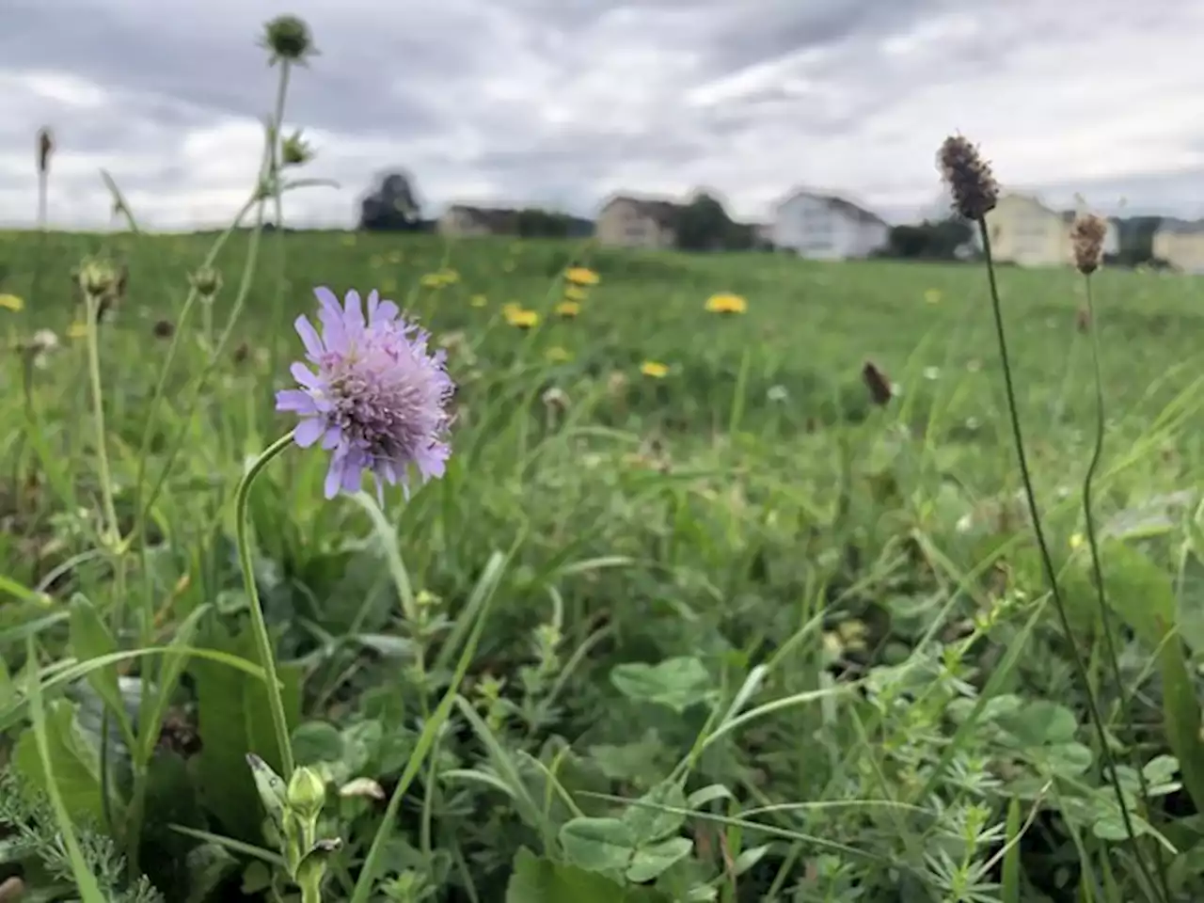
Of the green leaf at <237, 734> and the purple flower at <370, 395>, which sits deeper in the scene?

green leaf

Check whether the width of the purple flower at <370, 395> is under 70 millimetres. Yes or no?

Yes

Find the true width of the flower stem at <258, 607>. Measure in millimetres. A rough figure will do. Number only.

2

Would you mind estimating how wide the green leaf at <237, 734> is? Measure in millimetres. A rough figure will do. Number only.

20

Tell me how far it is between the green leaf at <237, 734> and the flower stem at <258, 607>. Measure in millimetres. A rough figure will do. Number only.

82

